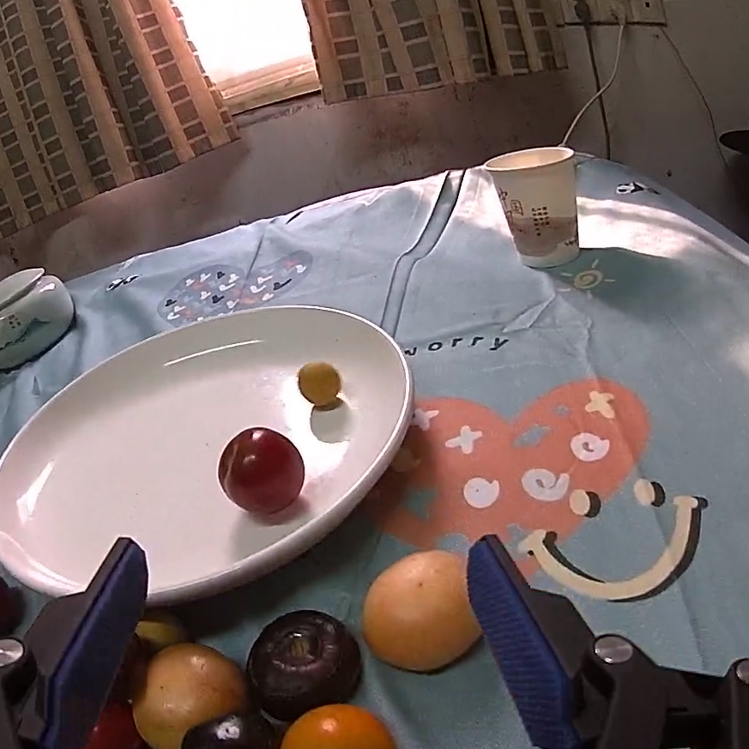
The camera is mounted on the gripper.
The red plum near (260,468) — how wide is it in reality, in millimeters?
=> 40
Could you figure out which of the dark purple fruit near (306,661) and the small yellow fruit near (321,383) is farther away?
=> small yellow fruit
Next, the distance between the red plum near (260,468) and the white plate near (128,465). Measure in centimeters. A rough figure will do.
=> 13
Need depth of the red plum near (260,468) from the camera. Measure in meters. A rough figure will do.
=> 0.23
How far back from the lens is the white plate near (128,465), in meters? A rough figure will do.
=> 0.32
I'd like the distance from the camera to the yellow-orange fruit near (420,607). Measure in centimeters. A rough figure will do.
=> 17
